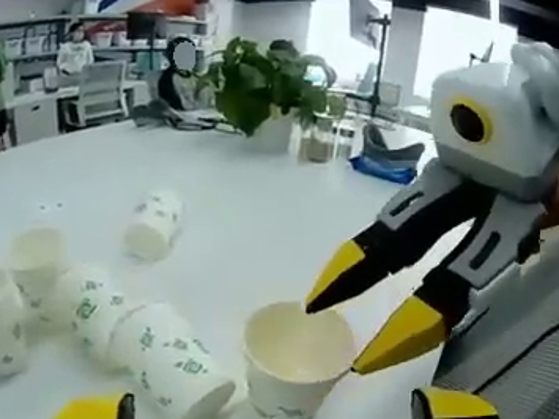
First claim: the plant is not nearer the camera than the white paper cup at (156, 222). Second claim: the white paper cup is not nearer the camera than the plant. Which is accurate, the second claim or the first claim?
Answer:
the first claim
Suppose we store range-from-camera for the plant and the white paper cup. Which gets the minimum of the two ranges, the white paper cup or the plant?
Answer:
the white paper cup
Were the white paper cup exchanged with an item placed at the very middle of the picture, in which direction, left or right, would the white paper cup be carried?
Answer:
right
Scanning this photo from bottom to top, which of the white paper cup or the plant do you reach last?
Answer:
the plant
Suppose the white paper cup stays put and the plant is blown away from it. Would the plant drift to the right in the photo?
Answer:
yes
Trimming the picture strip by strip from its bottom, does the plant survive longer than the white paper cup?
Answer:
yes
